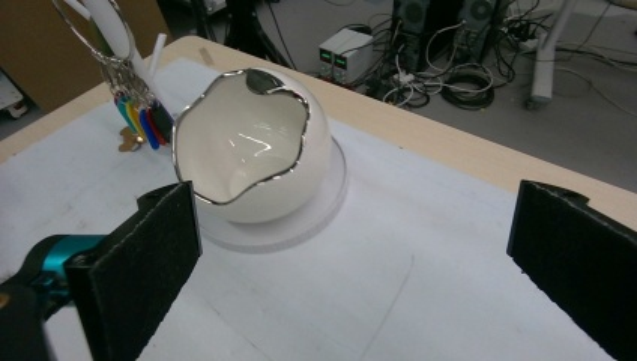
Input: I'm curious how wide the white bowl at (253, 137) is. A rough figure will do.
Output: 13 centimeters
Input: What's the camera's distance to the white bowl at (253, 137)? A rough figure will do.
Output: 33 centimeters
